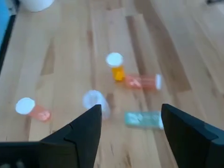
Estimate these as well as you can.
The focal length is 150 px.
**What's the left-right separation from the fingertips to the teal bottle at <143, 118>? Use a full sentence.**
To line the gripper up with the teal bottle at <143, 118>, it needs to move 30 mm to the right.

**would 200 mm of forward travel leave the gripper short of the teal bottle at <143, 118>
True or false?**
false

**Per the end effector's camera, does it need to go up or down to point at the teal bottle at <143, 118>? Use a full sentence.**
In the wrist camera image, pointing straight at the teal bottle at <143, 118> requires the gripper to move down.

